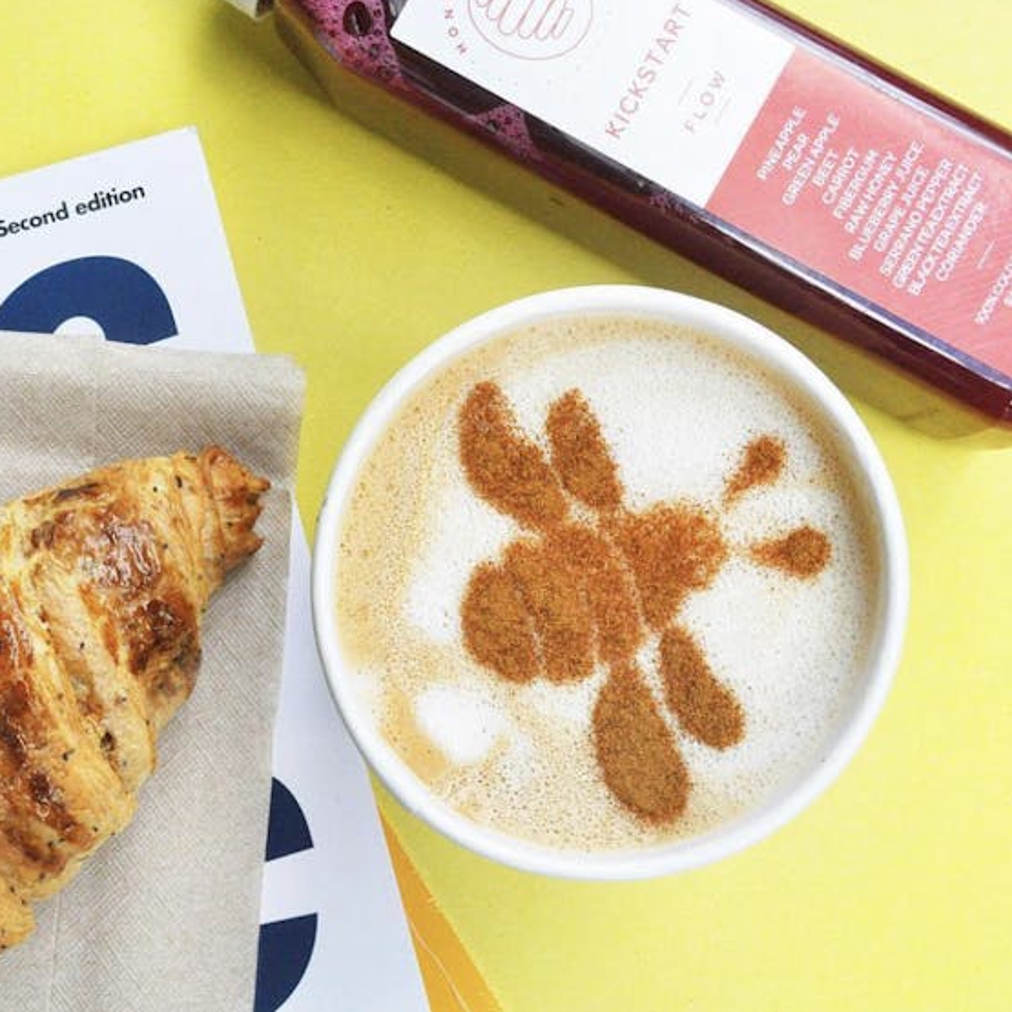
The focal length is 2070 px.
Input: From where this photo was taken, how far away is the cup of coffee at 608,582?
[A] 38.9 inches
[B] 6.8 inches
[C] 21.7 inches
[D] 12.1 inches
Output: D
Input: From where this photo was taken, how far away is the spot at pixel 826,0?
[A] 10.0 inches
[B] 4.5 inches
[C] 6.7 inches
[D] 14.9 inches
Output: D
Input: From where this photo was taken, how far away is the spot at pixel 168,797?
[A] 28.5 inches
[B] 14.2 inches
Output: B
